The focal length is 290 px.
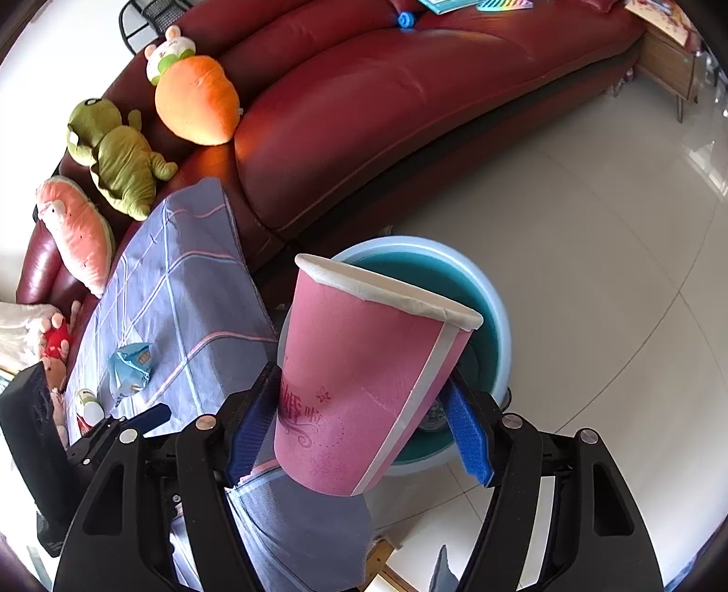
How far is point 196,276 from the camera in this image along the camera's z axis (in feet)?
1.08

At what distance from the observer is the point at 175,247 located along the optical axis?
1.215 feet

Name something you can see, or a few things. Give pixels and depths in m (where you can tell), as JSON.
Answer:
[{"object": "small bottle", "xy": [88, 405]}, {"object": "wrapper", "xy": [130, 366], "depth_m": 0.273}, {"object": "teal bin", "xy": [496, 320], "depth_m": 0.225}, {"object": "pink paper cup", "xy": [364, 385], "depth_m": 0.080}]

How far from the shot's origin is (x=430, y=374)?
8.0 centimetres

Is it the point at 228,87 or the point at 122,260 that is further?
the point at 228,87

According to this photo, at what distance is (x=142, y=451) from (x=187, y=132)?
2.936ft

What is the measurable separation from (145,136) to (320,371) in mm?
1035

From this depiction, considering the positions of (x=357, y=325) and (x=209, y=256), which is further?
(x=209, y=256)

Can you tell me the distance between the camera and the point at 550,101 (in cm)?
52.8

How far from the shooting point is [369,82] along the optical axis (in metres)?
0.45

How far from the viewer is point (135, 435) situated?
0.06 m

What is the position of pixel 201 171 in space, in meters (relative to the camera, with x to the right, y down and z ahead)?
(-0.432, -0.330, 0.614)

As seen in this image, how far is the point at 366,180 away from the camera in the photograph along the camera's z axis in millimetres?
519

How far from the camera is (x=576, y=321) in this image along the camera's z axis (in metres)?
0.55

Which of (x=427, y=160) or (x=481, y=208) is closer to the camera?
(x=427, y=160)

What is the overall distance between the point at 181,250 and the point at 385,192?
0.42m

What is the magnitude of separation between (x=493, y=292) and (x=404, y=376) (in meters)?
0.18

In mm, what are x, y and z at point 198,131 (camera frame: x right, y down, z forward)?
(-478, -475, 619)
